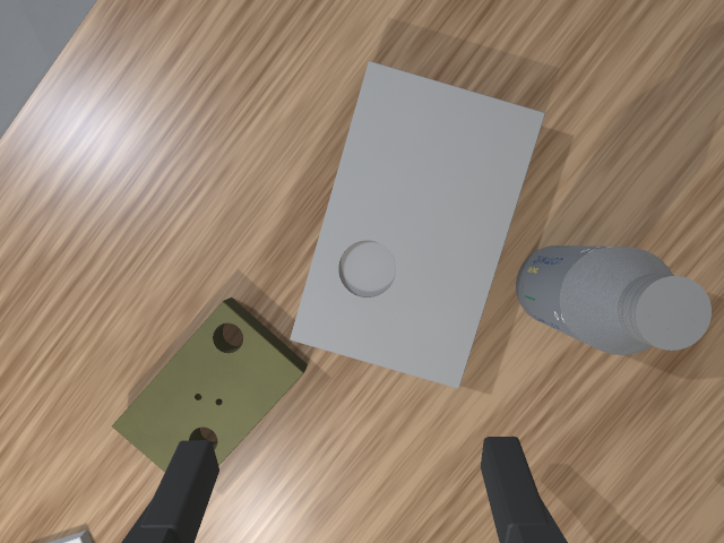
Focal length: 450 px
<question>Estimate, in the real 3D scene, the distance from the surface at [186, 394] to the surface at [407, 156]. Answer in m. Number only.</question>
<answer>0.198</answer>
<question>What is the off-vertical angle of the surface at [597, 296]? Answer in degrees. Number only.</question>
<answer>30</answer>
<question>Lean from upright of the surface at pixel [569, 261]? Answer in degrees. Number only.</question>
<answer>0</answer>
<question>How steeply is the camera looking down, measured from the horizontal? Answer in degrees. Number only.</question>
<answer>86</answer>
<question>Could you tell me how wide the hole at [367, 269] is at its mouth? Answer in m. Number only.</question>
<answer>0.034</answer>
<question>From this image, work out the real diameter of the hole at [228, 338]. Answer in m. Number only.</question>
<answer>0.019</answer>
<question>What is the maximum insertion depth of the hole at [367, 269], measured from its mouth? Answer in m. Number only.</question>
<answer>0.003</answer>
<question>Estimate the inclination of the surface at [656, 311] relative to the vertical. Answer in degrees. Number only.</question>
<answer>90</answer>
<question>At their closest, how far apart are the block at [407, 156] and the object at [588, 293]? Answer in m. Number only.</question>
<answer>0.022</answer>
